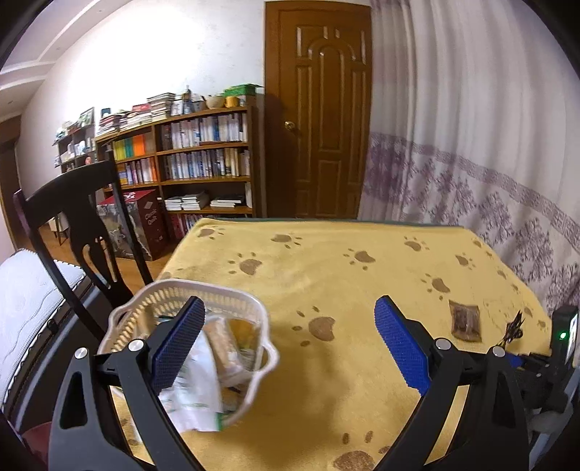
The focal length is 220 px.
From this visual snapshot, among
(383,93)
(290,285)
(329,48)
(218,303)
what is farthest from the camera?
(329,48)

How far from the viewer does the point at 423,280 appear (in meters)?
0.36

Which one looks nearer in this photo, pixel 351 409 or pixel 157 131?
pixel 351 409

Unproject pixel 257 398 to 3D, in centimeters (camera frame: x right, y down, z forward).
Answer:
(-3.3, 17.5, 19.5)

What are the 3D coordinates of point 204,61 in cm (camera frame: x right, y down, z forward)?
(-67.2, -142.2, 128.7)

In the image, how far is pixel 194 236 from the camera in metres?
0.46

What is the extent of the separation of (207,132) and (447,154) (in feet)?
5.04

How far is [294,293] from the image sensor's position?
342 mm

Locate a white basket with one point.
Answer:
[250, 384]

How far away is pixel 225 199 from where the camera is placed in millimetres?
1769

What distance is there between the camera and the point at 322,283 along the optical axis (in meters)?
0.36

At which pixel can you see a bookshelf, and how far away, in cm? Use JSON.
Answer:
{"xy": [203, 152], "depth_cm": 153.4}

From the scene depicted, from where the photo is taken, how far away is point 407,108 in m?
1.04

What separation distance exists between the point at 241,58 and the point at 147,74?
3.001 feet

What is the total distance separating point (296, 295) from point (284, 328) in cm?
6.5

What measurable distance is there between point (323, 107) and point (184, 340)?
175.4cm

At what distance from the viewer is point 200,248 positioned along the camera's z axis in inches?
16.52

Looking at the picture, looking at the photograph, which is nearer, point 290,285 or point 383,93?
point 290,285

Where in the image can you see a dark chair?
(73, 214)

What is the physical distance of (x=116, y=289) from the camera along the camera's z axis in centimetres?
58.1
